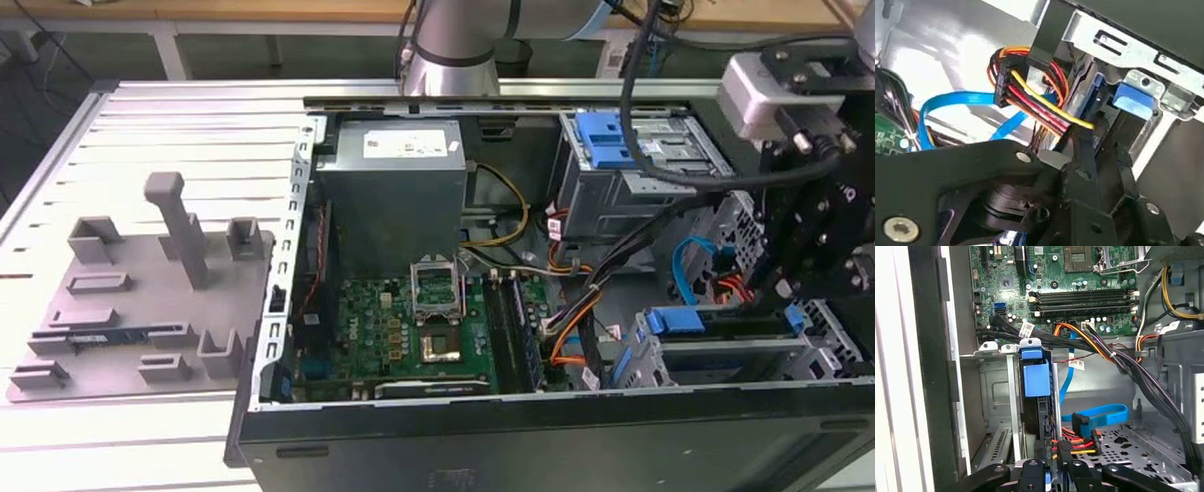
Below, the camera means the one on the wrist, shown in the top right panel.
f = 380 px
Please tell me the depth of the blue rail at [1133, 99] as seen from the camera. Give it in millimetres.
It's about 155 millimetres away.

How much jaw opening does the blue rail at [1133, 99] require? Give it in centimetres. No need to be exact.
It measures about 1 centimetre.

